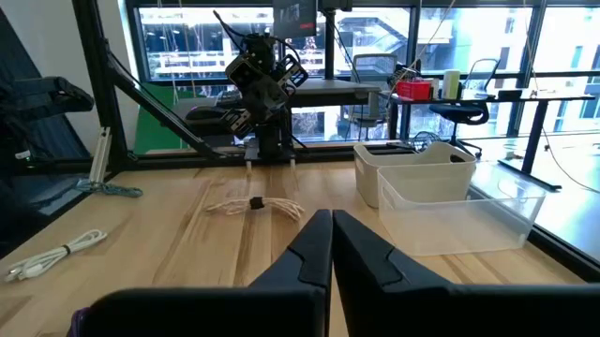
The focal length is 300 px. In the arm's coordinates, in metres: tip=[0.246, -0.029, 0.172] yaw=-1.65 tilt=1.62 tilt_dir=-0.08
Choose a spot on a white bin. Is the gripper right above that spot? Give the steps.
White bin: at (436, 226)
Going straight down, the gripper lands: below the image
Gap right in the image ≈ 0.152 m
Gap up in the image ≈ 0.245 m
Image right, in the arm's axes = (cos(yaw), sin(yaw)) = (cos(-1.65), sin(-1.65)) = (-0.079, -0.997)
Image up, in the arm's axes = (-sin(yaw), cos(yaw)) = (0.997, -0.079)
Move = gap right · image right + gap up · image up = 0.152 · (-0.079, -0.997) + 0.245 · (0.997, -0.079) = (0.232, -0.171) m
New position = tip + move = (0.246, -0.029) + (0.232, -0.171) = (0.478, -0.200) m
Length of the move = √(0.232² + (-0.171)²) = 0.288 m
Lined up (within 0.02 m)? 0.288 ≥ 0.02, so no
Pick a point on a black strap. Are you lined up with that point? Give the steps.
Black strap: at (257, 205)
Going straight down, the gripper lands: below the image
Gap right in the image ≈ -0.096 m
Gap up in the image ≈ 0.377 m
Image right, in the arm's axes = (cos(yaw), sin(yaw)) = (cos(-1.65), sin(-1.65)) = (-0.079, -0.997)
Image up, in the arm's axes = (-sin(yaw), cos(yaw)) = (0.997, -0.079)
Move = gap right · image right + gap up · image up = -0.096 · (-0.079, -0.997) + 0.377 · (0.997, -0.079) = (0.383, 0.066) m
New position = tip + move = (0.246, -0.029) + (0.383, 0.066) = (0.629, 0.037) m
Length of the move = √(0.383² + 0.066²) = 0.389 m
Lined up (within 0.02 m)? 0.389 ≥ 0.02, so no
